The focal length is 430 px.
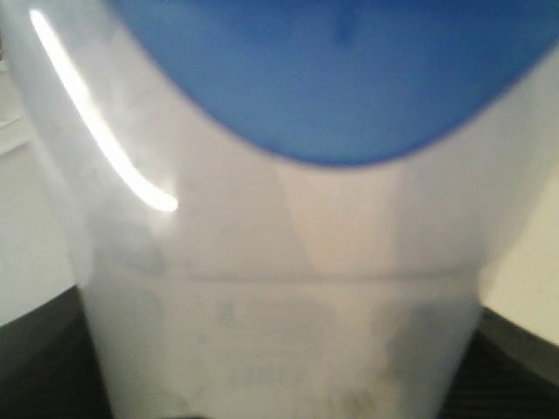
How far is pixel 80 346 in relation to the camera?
0.285 feet

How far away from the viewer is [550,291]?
0.820ft

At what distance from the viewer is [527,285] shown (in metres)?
0.27

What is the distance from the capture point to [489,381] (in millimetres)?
84

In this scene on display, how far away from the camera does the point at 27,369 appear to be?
0.07 m

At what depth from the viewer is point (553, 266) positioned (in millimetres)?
236

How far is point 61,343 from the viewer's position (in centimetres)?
8.1
